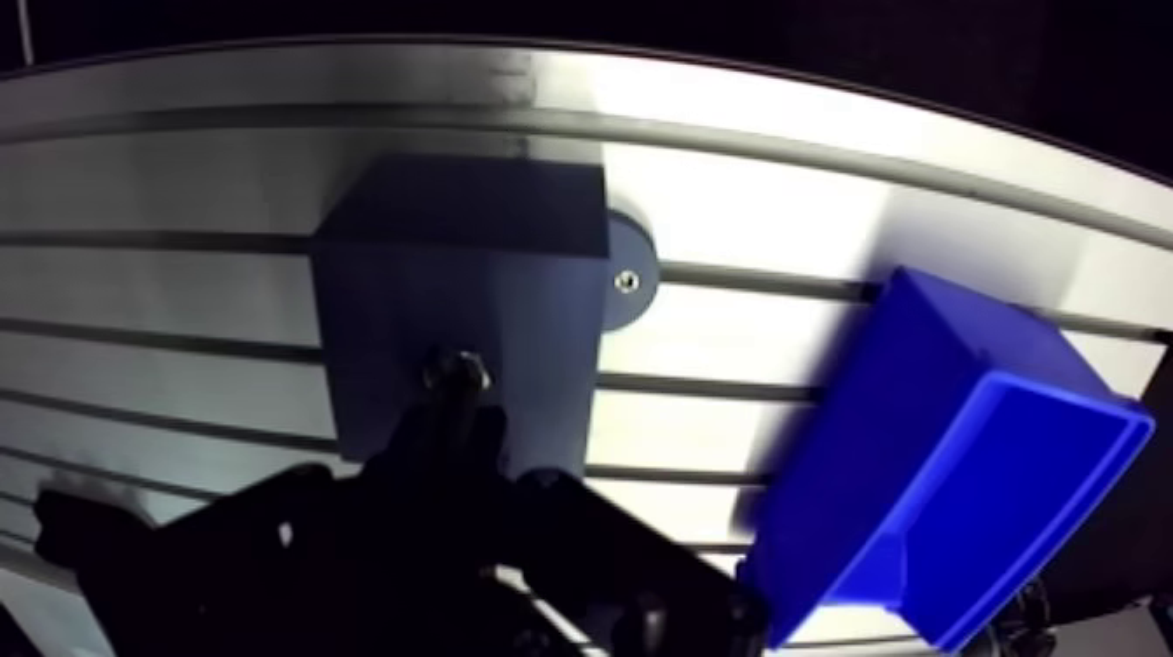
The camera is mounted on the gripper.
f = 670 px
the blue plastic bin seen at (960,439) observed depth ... 28 cm
